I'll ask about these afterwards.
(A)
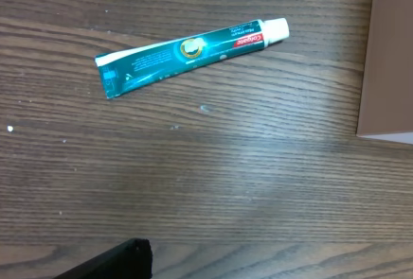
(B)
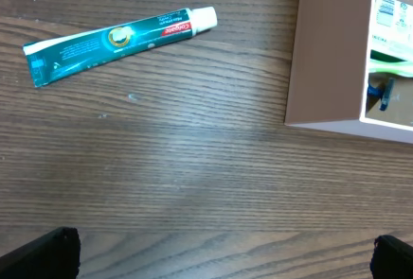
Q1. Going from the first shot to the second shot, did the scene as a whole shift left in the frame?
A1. yes

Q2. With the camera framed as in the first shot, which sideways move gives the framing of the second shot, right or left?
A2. right

